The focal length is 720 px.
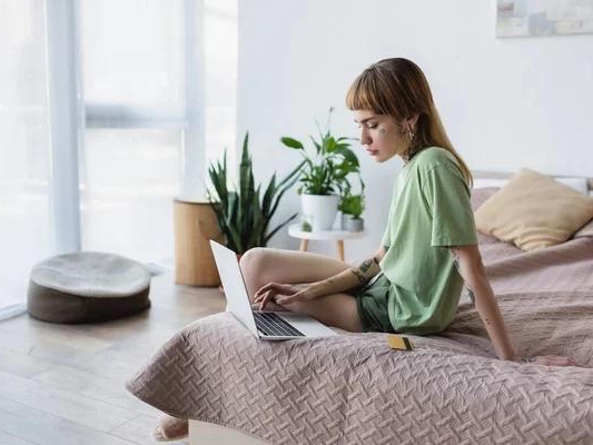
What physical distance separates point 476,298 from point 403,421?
1.12 ft

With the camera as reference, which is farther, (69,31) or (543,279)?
(69,31)

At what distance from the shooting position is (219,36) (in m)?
4.50

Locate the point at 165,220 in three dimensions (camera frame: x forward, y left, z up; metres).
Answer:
(4.41, 0.80, 0.01)

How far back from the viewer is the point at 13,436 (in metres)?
2.15

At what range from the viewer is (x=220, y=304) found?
11.9ft

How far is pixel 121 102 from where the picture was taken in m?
3.98

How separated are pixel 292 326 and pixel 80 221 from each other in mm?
2360

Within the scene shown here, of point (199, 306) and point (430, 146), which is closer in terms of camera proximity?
point (430, 146)

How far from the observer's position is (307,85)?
4.00 m

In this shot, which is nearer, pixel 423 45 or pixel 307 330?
pixel 307 330

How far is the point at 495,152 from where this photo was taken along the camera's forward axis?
11.4 ft

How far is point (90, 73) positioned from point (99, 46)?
0.16 m

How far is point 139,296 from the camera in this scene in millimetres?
3404

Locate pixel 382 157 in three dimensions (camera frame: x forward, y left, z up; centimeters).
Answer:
(179, -21, 16)

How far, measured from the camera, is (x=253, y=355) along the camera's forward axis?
63.1 inches

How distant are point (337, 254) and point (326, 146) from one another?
680mm

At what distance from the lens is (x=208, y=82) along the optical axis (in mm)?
4541

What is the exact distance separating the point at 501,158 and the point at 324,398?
7.50ft

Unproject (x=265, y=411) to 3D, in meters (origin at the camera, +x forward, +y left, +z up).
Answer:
(1.57, 0.07, -0.41)

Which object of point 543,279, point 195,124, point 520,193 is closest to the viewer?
point 543,279

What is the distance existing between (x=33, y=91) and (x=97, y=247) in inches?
36.8

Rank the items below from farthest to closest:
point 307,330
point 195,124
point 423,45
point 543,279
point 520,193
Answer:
point 195,124 > point 423,45 > point 520,193 > point 543,279 > point 307,330
